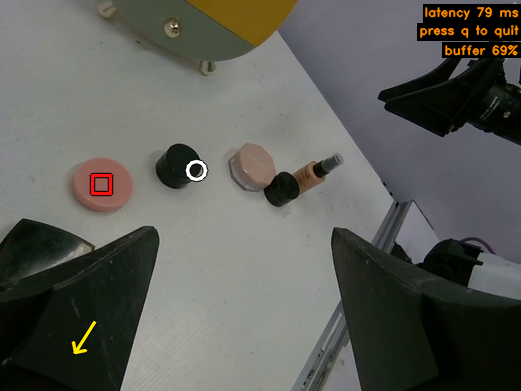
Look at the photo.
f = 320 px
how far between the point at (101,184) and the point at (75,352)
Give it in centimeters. Approximately 26.0 cm.
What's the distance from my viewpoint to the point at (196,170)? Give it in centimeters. Approximately 37.8 cm.
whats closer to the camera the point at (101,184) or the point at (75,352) The point at (75,352).
